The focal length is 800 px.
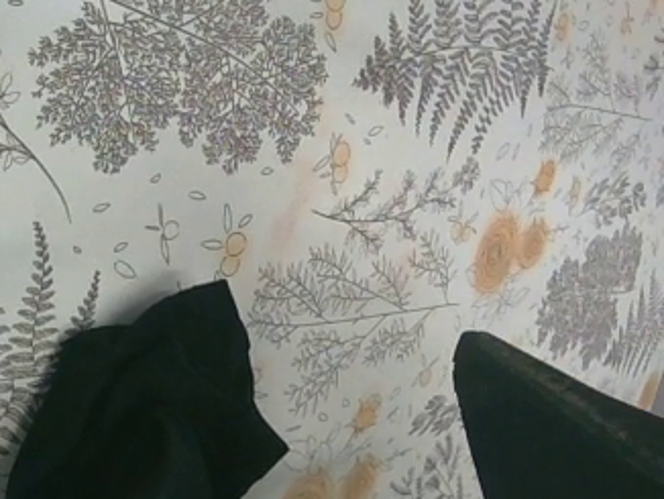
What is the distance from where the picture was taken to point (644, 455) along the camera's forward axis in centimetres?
9.2

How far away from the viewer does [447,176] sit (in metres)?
0.381

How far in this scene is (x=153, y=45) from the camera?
0.235 metres

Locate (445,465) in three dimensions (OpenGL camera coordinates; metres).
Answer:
(0.063, -0.122, -0.464)

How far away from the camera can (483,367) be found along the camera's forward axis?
139mm

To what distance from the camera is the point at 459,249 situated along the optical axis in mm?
408

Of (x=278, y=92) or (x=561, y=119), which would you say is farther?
(x=561, y=119)

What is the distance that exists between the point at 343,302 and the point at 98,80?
15.8 cm

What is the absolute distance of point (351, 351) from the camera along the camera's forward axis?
35.9 cm

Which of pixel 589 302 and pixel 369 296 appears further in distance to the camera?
pixel 589 302

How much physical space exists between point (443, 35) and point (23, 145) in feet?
0.658

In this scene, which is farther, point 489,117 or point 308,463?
point 489,117

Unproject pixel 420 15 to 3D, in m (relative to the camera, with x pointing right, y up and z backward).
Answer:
(0.035, 0.095, -0.332)

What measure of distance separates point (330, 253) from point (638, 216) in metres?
0.339

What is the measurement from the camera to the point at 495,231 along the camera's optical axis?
43.3 centimetres

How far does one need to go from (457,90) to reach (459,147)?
27 mm

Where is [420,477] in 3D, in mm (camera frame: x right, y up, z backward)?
(47, -124, -443)

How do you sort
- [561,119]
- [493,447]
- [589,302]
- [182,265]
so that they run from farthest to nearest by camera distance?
[589,302]
[561,119]
[182,265]
[493,447]

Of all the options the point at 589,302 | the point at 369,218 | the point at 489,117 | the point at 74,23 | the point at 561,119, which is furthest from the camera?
the point at 589,302

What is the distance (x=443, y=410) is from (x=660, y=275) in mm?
304

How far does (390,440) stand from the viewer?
40.8 centimetres

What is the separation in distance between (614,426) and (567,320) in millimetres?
455

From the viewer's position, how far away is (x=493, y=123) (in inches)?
15.79
